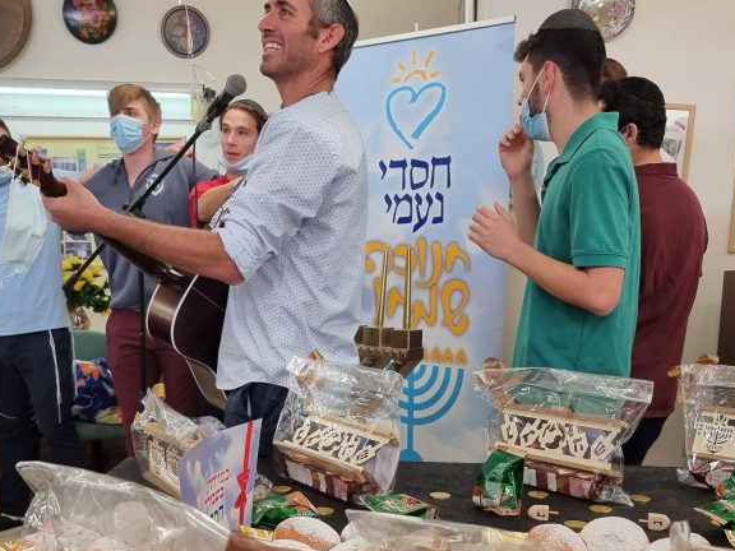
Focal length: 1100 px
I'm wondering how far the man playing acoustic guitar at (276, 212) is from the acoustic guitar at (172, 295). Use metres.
0.45
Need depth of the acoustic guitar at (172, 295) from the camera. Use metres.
2.76
